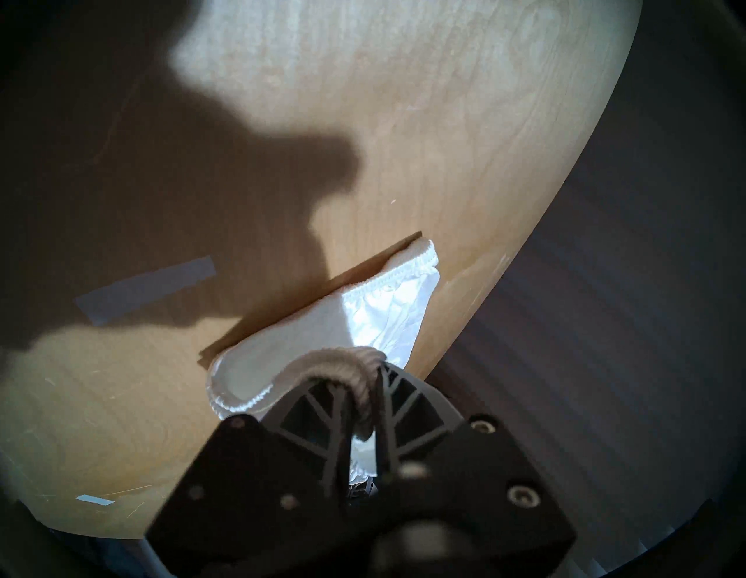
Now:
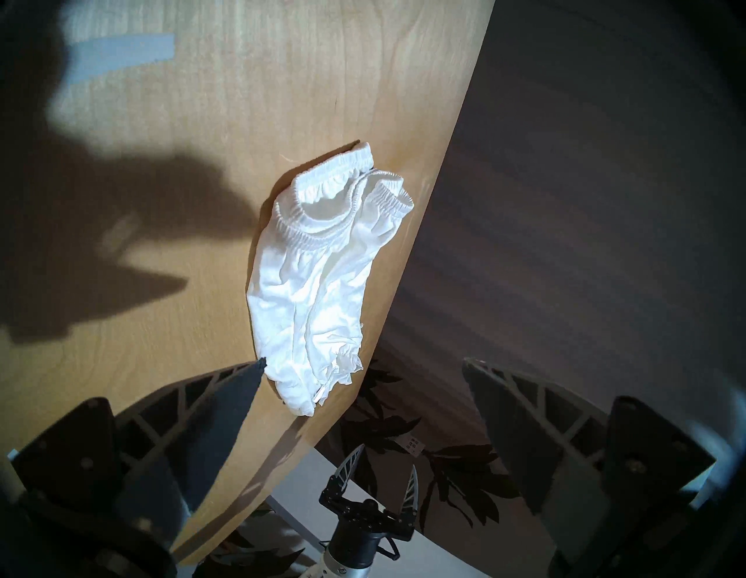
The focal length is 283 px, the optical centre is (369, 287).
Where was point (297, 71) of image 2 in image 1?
[361, 234]
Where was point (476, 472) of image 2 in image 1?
hidden
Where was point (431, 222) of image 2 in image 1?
hidden
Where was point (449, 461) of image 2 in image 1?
hidden
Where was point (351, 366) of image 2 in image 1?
hidden
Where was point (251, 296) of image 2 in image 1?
hidden
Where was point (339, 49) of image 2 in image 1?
[415, 196]
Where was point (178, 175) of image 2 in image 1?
[235, 345]
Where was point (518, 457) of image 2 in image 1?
on the gripper
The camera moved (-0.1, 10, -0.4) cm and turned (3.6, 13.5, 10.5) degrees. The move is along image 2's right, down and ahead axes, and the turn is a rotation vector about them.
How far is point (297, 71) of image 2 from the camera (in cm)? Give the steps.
Match in image 1: (361, 234)
Lens distortion: too large to triangulate
Depth: about 13.4 cm
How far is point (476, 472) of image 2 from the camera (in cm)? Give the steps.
Match in image 1: hidden, so can't triangulate
Depth: about 116.4 cm
